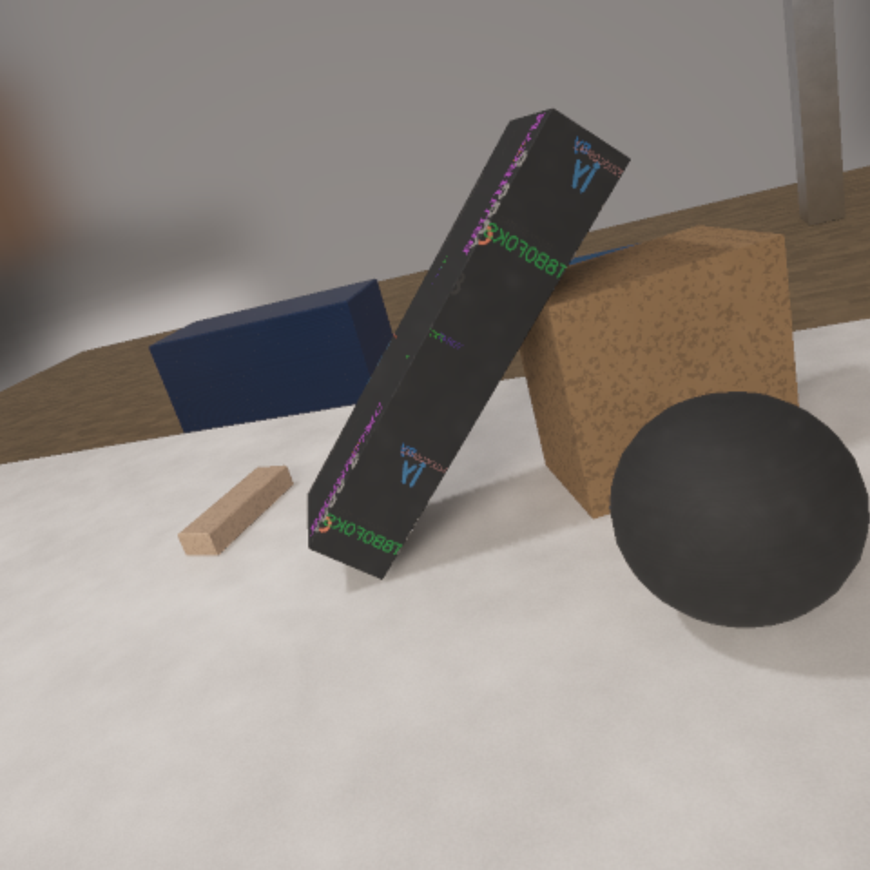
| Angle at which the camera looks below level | 21 degrees |
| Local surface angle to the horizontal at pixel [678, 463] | 38 degrees |
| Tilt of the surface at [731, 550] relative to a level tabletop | 77 degrees |
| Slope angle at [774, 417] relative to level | 24 degrees |
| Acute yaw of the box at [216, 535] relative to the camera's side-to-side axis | 68 degrees |
